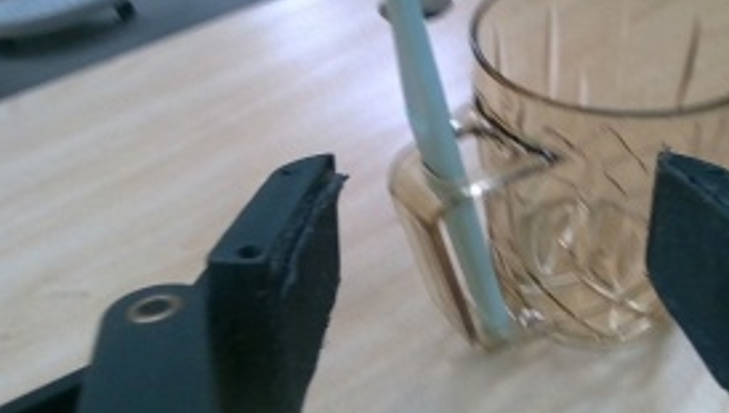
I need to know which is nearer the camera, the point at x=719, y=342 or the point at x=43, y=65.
The point at x=719, y=342
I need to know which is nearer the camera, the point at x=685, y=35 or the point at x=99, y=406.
The point at x=99, y=406
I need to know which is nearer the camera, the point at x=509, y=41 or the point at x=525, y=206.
The point at x=525, y=206
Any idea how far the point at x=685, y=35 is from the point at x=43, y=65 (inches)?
Approximately 74.8 inches
